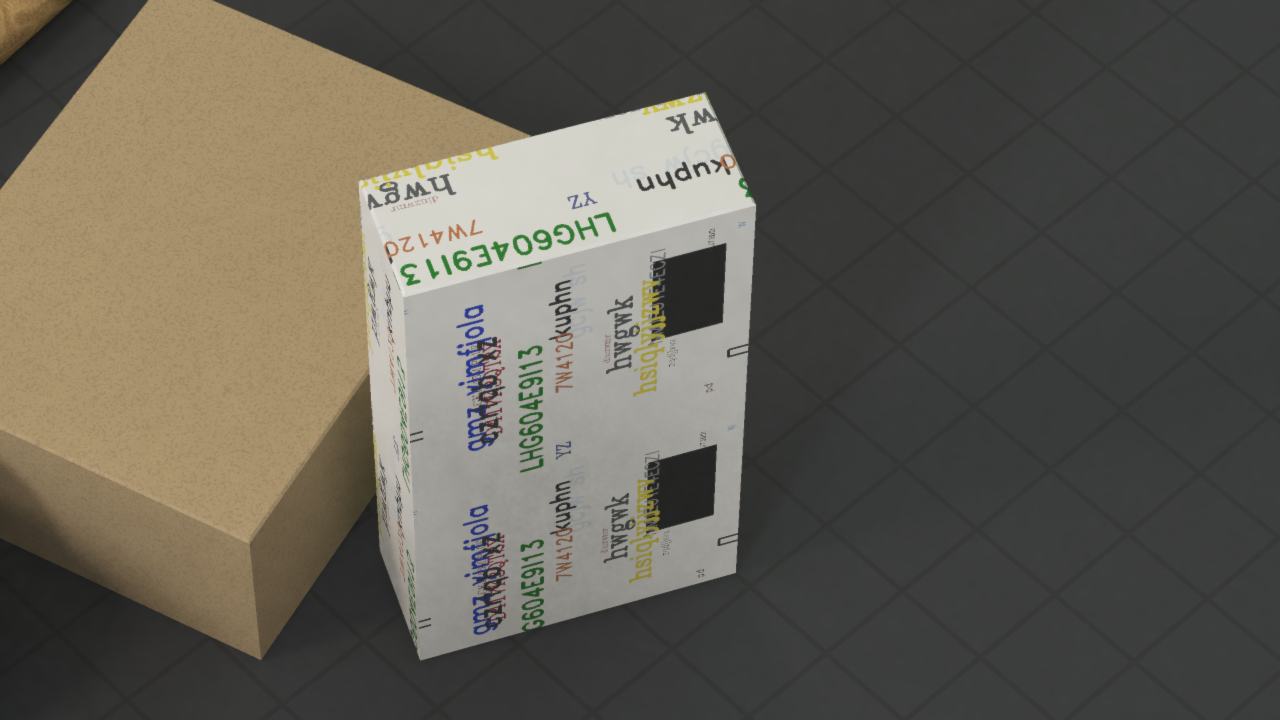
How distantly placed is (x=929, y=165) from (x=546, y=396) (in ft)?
0.777

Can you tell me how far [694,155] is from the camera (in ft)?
3.970

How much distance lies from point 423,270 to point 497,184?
34mm

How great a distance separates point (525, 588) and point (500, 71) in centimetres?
21.1

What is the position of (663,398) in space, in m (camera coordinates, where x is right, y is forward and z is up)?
(0.006, 1.259, -0.011)

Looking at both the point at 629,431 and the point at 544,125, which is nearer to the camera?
the point at 629,431

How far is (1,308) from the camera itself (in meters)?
1.320

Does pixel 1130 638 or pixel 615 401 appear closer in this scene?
pixel 615 401

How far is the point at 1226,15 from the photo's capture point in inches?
57.93

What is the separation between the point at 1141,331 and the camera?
139.7 centimetres

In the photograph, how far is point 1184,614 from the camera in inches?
52.66

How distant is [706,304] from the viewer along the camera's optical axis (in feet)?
4.035

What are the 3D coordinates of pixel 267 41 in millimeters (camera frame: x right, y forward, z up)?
(-112, 1379, 95)

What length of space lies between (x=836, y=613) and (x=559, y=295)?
0.583 feet

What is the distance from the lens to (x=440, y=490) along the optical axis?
49.53 inches

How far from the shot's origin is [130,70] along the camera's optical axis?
1372 mm

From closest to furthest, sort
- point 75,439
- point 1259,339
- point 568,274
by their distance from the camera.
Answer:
point 568,274 < point 75,439 < point 1259,339
